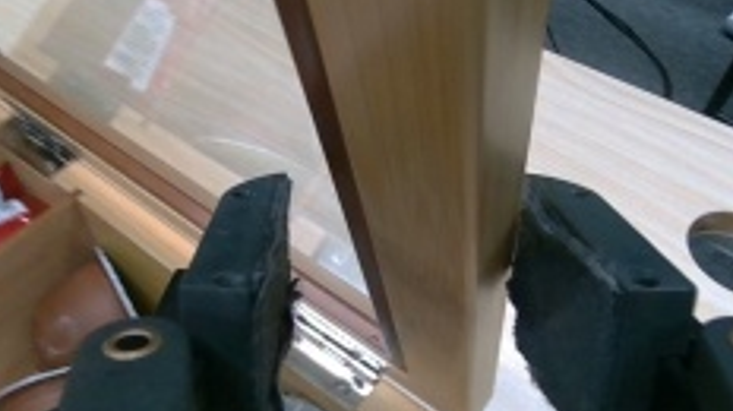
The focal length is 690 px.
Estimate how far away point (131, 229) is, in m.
0.225
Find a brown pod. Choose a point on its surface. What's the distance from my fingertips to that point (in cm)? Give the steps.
Where the fingertips would meet: pixel (397, 222), depth ≈ 11.2 cm
Brown pod: pixel (80, 305), depth ≈ 22.6 cm
Forward = object depth - fingertip depth = 22.6 - 11.2 = 11.4 cm
Right of the fingertips ≈ -9.5 cm
Down from the fingertips ≈ 3.4 cm
Straight-line distance = √(forward² + right² + down²) = √(11.4² + (-9.5)² + 3.4²) = 15.2 cm
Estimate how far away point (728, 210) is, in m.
0.333
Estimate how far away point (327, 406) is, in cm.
19.1
